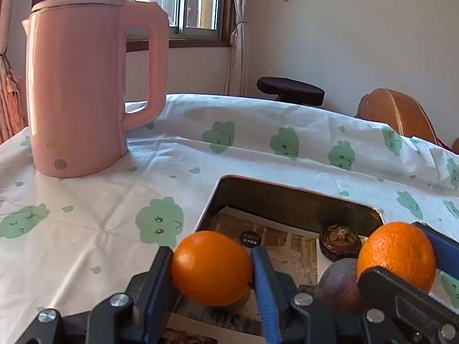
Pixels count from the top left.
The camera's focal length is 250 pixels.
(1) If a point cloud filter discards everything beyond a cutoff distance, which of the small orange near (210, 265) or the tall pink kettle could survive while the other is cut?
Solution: The small orange.
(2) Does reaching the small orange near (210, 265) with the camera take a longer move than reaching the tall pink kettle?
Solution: No.
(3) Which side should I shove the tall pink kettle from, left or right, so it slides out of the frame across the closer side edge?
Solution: Right.
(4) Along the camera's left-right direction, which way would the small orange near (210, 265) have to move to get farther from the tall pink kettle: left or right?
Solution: Right.
